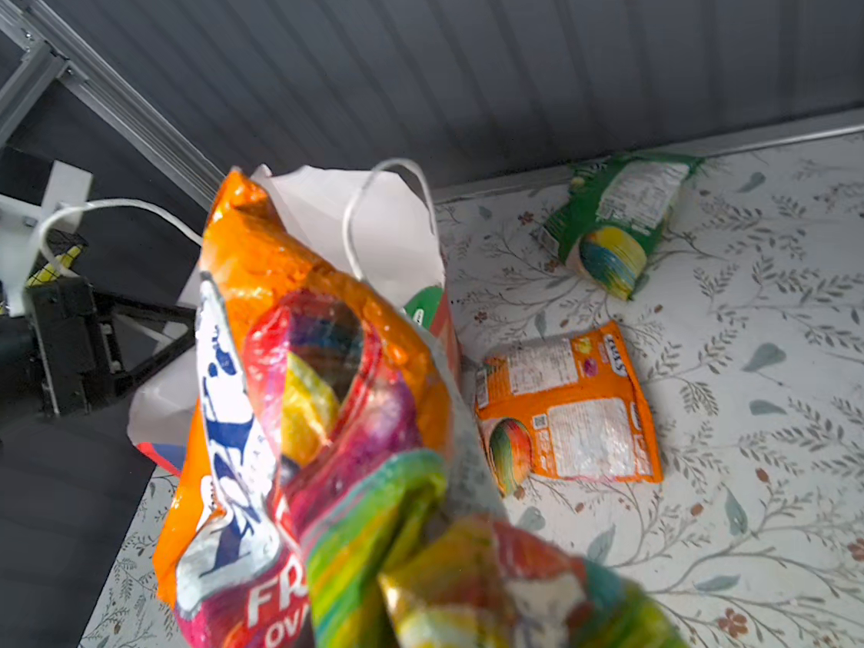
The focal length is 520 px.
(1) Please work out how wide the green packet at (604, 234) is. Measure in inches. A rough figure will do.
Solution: about 4 inches
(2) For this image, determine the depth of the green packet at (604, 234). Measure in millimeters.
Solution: about 492 millimeters
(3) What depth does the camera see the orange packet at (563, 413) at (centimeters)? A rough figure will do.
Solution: about 44 centimeters
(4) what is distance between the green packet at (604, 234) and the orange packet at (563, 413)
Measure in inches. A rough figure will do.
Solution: about 7 inches
